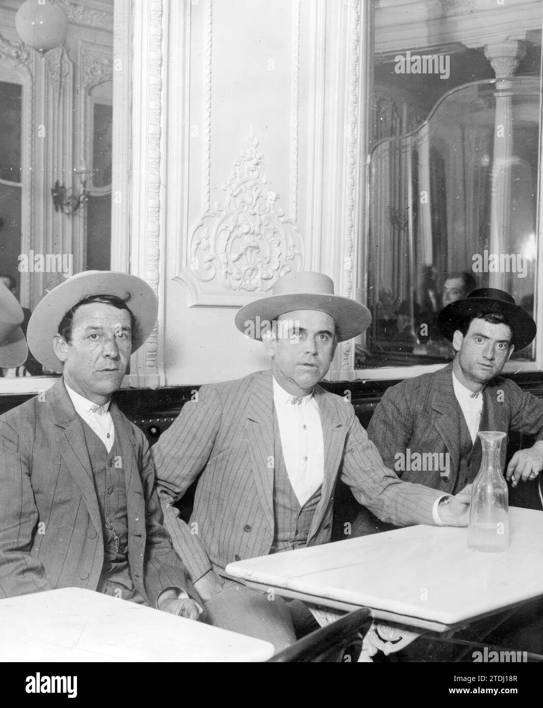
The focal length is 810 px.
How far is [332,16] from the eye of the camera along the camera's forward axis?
12.7ft

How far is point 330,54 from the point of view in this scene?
3.87 metres

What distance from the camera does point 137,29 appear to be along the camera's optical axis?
3137 millimetres

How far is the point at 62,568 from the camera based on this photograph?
2168mm

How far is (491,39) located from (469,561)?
3.98 metres

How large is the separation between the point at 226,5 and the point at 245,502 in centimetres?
210

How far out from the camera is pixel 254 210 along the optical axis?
11.7 ft

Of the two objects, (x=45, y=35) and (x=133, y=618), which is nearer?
(x=133, y=618)

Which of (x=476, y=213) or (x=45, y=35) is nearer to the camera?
(x=45, y=35)

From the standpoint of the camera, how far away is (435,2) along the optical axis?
4.79m

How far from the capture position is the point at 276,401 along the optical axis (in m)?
2.88

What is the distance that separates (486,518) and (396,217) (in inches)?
104

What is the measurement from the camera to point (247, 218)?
3.54 m

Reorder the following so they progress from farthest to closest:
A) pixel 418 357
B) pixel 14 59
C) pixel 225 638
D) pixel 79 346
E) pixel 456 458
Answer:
pixel 418 357 > pixel 456 458 > pixel 14 59 > pixel 79 346 > pixel 225 638

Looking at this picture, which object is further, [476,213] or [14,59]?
[476,213]

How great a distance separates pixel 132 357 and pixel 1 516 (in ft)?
3.99

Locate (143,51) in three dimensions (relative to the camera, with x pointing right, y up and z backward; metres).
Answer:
(-0.50, 1.18, -3.15)

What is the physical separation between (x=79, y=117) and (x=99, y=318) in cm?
102

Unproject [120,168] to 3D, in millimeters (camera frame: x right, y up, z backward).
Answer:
(-587, 721, -3133)

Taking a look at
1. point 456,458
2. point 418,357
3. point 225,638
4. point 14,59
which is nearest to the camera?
point 225,638

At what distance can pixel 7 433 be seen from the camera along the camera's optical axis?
214 centimetres

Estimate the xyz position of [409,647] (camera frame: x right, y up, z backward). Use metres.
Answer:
(0.50, -1.07, -2.95)

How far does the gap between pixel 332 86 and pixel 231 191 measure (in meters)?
0.85
